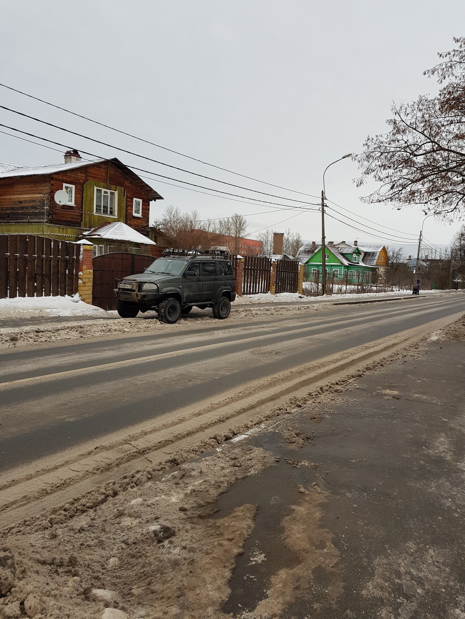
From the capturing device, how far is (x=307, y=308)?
71.4 ft

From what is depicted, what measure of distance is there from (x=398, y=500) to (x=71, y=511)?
2.31 metres

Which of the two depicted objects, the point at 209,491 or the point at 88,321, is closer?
the point at 209,491

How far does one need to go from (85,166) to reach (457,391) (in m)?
30.2

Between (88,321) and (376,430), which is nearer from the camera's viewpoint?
(376,430)

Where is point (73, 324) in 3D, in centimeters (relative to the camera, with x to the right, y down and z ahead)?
(-459, 44, 1227)

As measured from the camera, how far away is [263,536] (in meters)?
2.62

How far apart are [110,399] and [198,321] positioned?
905 cm

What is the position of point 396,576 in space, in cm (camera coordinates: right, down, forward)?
(88, 144, 228)

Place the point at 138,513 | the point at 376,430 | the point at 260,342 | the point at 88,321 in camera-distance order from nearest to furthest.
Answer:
the point at 138,513 → the point at 376,430 → the point at 260,342 → the point at 88,321

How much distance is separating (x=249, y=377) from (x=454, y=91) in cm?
883

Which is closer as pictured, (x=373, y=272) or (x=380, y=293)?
(x=380, y=293)

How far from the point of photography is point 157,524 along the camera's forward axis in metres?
2.71

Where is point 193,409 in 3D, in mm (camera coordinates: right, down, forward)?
(-476, 1211, 5117)

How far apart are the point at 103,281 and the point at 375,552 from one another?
1583 centimetres

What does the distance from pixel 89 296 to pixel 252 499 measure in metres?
14.6

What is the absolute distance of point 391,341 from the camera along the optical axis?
11.1m

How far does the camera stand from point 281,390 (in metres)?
6.05

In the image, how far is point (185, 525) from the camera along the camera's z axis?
8.95 ft

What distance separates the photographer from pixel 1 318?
42.7 feet

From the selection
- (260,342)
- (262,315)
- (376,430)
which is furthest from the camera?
(262,315)

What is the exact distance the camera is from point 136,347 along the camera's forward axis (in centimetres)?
916

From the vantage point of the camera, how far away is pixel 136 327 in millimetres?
12141
